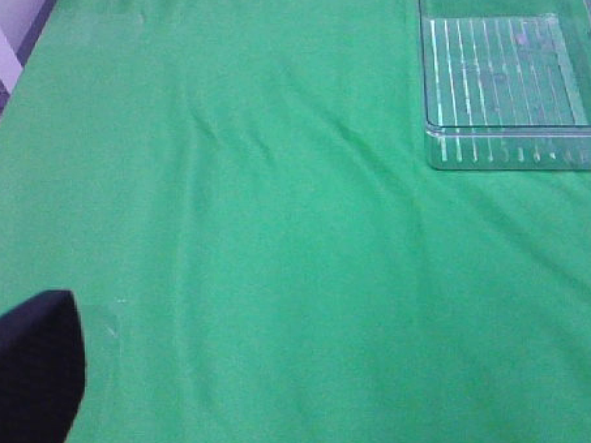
Input: What's the camera depth reading for pixel [531, 267] (cm)?
Output: 40.2
Input: How much distance separates the camera from pixel [68, 80] (cm)?
Output: 53.8
Input: Out of pixel [170, 121] and pixel [138, 412], which is closer in?
Output: pixel [138, 412]
Input: Distance of pixel [375, 162] from the lens (cm)?
Output: 46.1
Input: What distance separates pixel [46, 155] from the camera (cm)?
Output: 49.1
